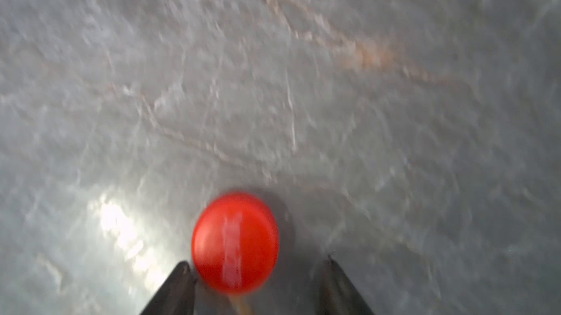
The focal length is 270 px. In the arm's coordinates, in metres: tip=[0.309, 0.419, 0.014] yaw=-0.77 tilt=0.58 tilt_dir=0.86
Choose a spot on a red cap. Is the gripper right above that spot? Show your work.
Red cap: at (237, 231)
Where the gripper would land: (255, 279)
Offset right in the picture ≈ -0.005 m
Offset up in the picture ≈ 0.018 m
Picture right, in the arm's axes = (cos(yaw), sin(yaw)) = (cos(-0.77), sin(-0.77)) = (0.718, -0.696)
Picture up, in the arm's axes = (-sin(yaw), cos(yaw)) = (0.696, 0.718)
Move = offset right × picture right + offset up × picture up = -0.005 × (0.718, -0.696) + 0.018 × (0.696, 0.718) = (0.009, 0.016) m
Goal = tip + move = (0.309, 0.419) + (0.009, 0.016) = (0.318, 0.435) m
Distance to move = √(0.009² + 0.016²) = 0.018 m
Lined up (within 0.02 m)? 0.018 < 0.02, so yes
